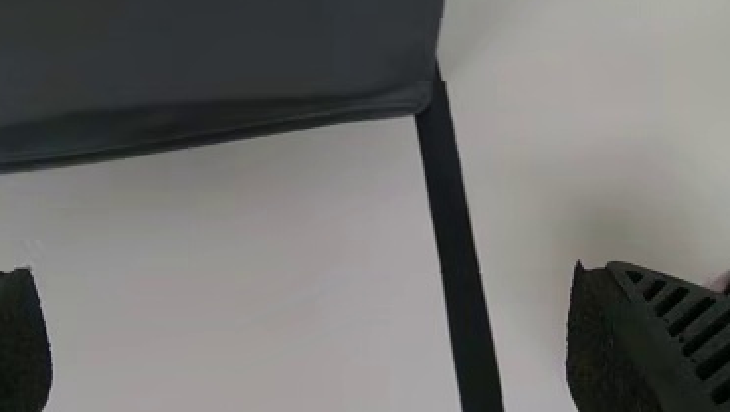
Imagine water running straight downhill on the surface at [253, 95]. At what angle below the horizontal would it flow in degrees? about 87°
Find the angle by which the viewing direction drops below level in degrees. about 68°
